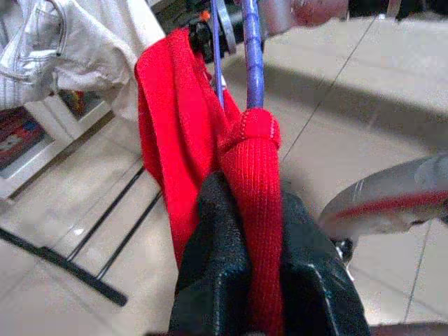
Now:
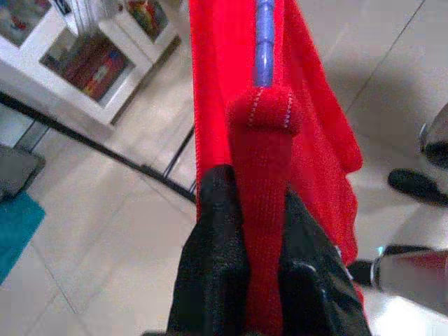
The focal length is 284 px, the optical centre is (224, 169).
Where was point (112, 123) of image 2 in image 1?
[11, 197]
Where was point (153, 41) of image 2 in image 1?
[78, 119]
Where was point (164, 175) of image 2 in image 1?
[68, 259]
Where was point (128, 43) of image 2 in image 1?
[50, 118]
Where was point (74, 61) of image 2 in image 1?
out of view
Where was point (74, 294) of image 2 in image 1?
out of view
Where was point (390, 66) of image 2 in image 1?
[288, 168]
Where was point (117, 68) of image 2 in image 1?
[30, 140]
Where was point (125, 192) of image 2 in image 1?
[12, 281]
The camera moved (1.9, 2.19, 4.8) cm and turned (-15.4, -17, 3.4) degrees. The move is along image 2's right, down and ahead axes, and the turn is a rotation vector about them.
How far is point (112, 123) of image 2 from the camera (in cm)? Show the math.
Same point in image 1: (11, 197)
Lens distortion: small
Without the rotation = (11, 197) rotated by (15.4, 17, -3.4) degrees = (121, 130)
Parallax in x = 121 - 112 = 9 px, too small to triangulate
Estimated depth ≈ 123.1 cm
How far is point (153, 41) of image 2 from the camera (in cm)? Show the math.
Same point in image 1: (78, 119)
Lens distortion: small
Without the rotation = (78, 119) rotated by (15.4, 17, -3.4) degrees = (161, 50)
Parallax in y = 50 - 41 = 9 px, too small to triangulate
Estimated depth ≈ 117.1 cm
